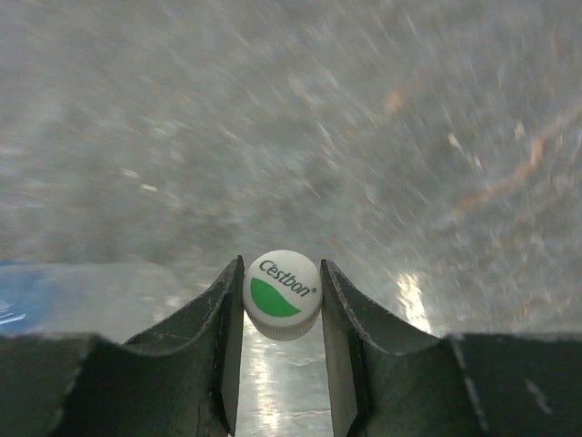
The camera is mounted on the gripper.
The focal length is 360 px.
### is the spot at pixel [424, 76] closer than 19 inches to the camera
yes

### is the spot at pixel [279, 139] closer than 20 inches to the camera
yes

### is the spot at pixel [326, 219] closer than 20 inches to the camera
yes

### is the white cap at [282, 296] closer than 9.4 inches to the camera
yes

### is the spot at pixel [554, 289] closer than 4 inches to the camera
no

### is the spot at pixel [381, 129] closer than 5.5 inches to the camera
no

